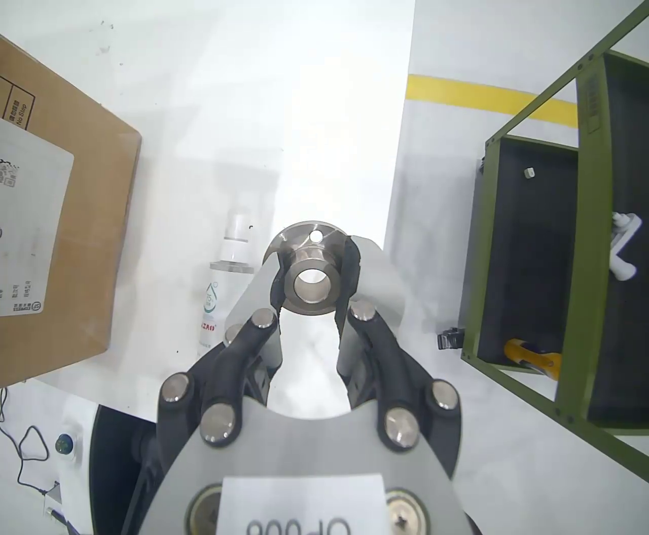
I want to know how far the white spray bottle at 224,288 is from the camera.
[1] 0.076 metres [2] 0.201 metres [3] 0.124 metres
2
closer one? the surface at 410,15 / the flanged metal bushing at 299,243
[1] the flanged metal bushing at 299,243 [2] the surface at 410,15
1
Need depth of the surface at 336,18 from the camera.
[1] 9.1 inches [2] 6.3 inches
1
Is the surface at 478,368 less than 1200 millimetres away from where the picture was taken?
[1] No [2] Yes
2
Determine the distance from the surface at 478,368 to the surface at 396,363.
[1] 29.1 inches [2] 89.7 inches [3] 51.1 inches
1
